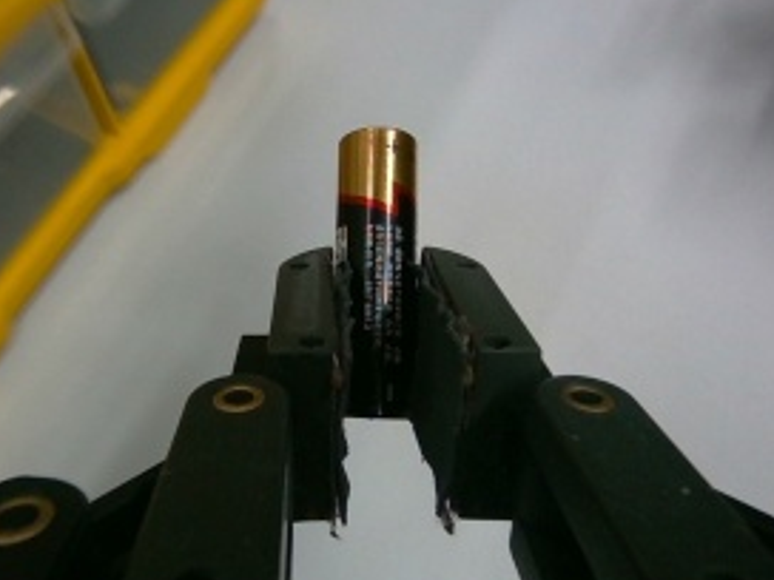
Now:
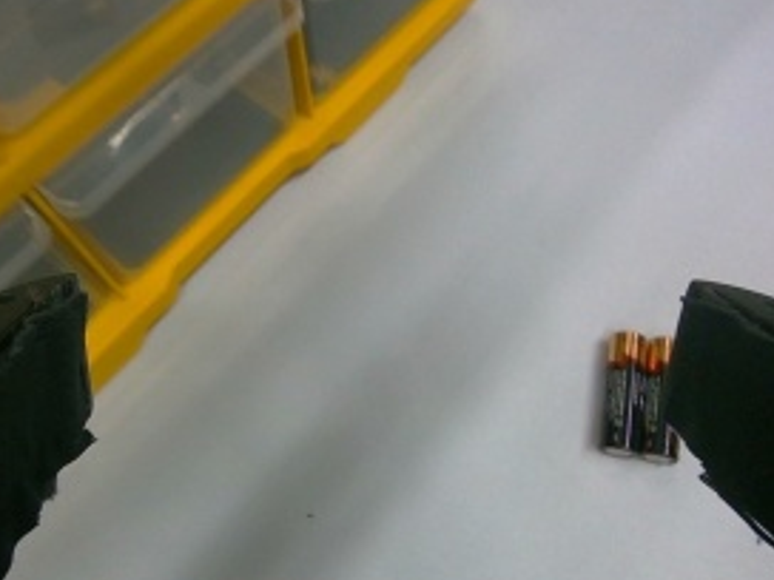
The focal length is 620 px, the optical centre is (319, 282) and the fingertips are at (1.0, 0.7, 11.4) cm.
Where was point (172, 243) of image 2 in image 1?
out of view
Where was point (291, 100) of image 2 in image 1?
[94, 120]
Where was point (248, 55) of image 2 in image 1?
[35, 81]
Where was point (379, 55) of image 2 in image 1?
[178, 65]
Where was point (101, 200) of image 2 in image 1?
out of view
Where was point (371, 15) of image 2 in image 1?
[159, 29]
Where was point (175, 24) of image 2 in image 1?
out of view
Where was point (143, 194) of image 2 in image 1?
out of view
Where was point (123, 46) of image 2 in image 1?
out of view
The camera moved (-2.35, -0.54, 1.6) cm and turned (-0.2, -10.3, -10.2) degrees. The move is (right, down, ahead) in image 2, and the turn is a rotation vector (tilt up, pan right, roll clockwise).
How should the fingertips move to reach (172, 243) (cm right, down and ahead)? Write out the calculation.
Match in image 1: out of view, so can't triangulate
Estimated depth ~ 27.0 cm
Right of the camera = (x - centre x) * depth / focal length = (172 - 319) * 27.0 / 620 = -6.4 cm
Down from the camera = (y - centre y) * depth / focal length = (243 - 282) * 27.0 / 620 = -1.7 cm
From the fingertips = (right, down, depth) - fingertips = (-6.4, -1.7, 27.0) - (1.0, 0.7, 11.4) = (-7.4, -2.4, 15.6) cm
Would the fingertips close on that exact spot? no
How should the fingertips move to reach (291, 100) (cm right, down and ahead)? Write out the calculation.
Match in image 1: (94, 120)
Lens distortion: small
Without the rotation = (94, 120) rotated by (0.2, 10.3, 10.2) degrees = (243, 99)
Shift in x = 243 - 291 = -48 px
Pixels from centre = 243 - 319 = -76 px
Depth = (focal length * move right - pixels from centre * move ahead) / shift = (620 * (-2.35) - (-76) * 1.6) / (-48) = (-1457 - (-121.6)) / (-48) = -1335.4 / (-48) = 27.8 cm
Right of the camera = (x - centre x) * depth / focal length = (291 - 319) * 27.8 / 620 = -1.3 cm
Down from the camera = (y - centre y) * depth / focal length = (100 - 282) * 27.8 / 620 = -8.2 cm
From the fingertips = (right, down, depth) - fingertips = (-1.3, -8.2, 27.8) - (1.0, 0.7, 11.4) = (-2.3, -8.9, 16.4) cm
Would the fingertips close on that exact spot? no
